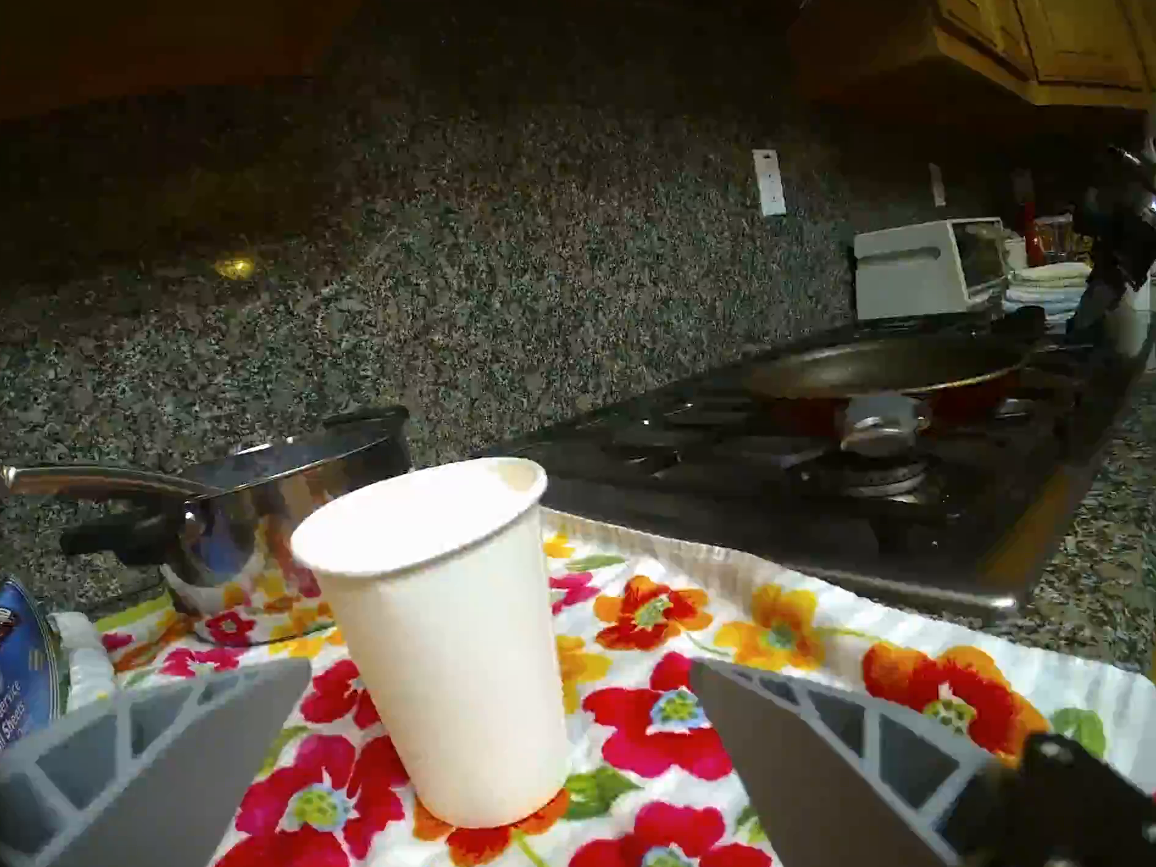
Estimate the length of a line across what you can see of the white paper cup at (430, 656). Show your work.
True size ~ 12.2 cm
Opposite edges: (415, 471), (445, 821)
Size in pixels = sqrt((445 - 415)**2 + (821 - 471)**2) = 351 px
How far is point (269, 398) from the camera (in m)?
0.589
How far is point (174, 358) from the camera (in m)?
0.538
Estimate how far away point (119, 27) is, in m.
0.379
